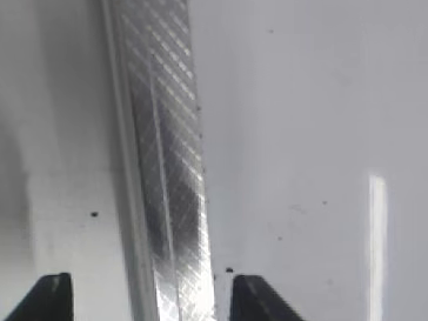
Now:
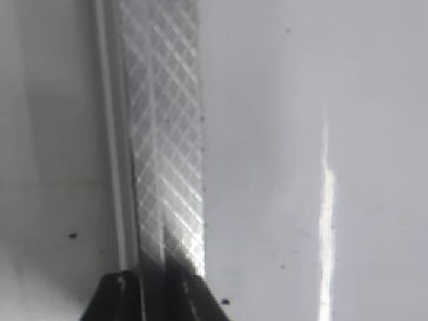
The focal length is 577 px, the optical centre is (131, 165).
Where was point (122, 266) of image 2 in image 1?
[135, 238]
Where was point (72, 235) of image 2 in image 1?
[93, 214]
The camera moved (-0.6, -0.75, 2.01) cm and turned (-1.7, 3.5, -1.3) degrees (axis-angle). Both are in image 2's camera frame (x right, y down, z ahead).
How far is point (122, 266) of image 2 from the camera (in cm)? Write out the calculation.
Same point in image 1: (135, 238)
Lens distortion: small
Without the rotation = (135, 238) rotated by (1.7, -3.5, 1.3) degrees = (98, 220)
Shift in y = 220 − 266 = -46 px
Pixels from centre = 220 − 165 = 55 px
Depth = (focal length × move down − pixels from centre × move ahead) / shift = (577 × (-0.75) − 55 × 2.01) / (-46) = (-432.75 − 110.55) / (-46) = -543.3 / (-46) = 11.8 cm
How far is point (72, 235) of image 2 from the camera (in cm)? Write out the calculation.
Same point in image 1: (93, 214)
Lens distortion: small
Without the rotation = (93, 214) rotated by (1.7, -3.5, 1.3) degrees = (57, 196)
Shift in y = 196 − 235 = -39 px
Pixels from centre = 196 − 165 = 31 px
Depth = (focal length × move down − pixels from centre × move ahead) / shift = (577 × (-0.75) − 31 × 2.01) / (-39) = (-432.75 − 62.31) / (-39) = -495.06 / (-39) = 12.7 cm
